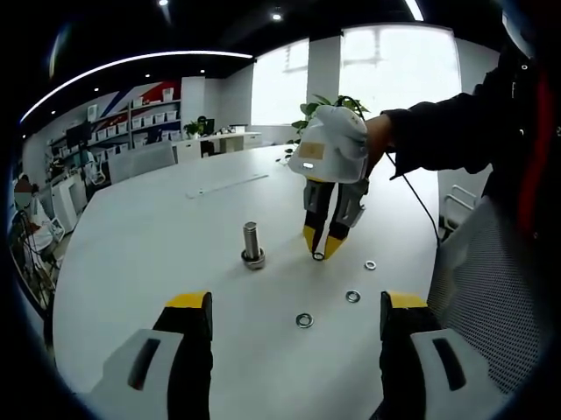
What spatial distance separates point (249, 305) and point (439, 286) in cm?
29.5

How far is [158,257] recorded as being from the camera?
0.823ft

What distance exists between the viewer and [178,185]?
1.849ft

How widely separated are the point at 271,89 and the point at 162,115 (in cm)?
286.0

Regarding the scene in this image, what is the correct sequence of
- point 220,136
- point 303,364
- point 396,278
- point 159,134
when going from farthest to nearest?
point 159,134
point 220,136
point 396,278
point 303,364

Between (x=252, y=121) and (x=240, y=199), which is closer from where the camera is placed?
(x=240, y=199)

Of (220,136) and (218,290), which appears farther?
(220,136)

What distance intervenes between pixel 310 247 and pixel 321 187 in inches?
3.59

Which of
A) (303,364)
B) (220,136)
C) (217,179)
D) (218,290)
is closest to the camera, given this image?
(303,364)

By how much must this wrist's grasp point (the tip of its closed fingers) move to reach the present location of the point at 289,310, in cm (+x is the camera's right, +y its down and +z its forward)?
(-0.5, 5.4, 8.1)

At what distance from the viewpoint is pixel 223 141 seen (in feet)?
9.15

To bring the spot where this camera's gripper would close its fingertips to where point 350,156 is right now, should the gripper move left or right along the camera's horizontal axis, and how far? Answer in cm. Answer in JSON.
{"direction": "right", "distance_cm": 4.6}

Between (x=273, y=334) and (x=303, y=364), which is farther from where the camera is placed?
(x=273, y=334)

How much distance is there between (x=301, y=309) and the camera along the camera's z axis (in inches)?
7.80

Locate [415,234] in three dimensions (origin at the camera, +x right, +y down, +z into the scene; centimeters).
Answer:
(28.1, 4.7, 34.6)

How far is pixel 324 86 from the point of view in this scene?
2432 millimetres

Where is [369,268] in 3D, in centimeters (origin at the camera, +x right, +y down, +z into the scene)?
(12.2, 8.4, 26.0)

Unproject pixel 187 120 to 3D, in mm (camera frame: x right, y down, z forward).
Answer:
(-2794, -2541, 3967)

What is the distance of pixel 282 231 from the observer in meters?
0.35

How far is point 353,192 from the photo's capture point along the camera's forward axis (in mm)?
212

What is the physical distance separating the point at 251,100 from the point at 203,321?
184.59 inches

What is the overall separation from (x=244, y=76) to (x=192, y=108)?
1671 mm

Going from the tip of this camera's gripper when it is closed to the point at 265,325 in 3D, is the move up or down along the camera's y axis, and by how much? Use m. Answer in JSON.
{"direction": "down", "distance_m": 0.064}

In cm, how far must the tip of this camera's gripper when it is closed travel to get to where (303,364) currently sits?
9.1

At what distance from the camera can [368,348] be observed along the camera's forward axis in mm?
146

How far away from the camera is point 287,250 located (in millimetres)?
297

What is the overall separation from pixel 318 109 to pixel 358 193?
0.357ft
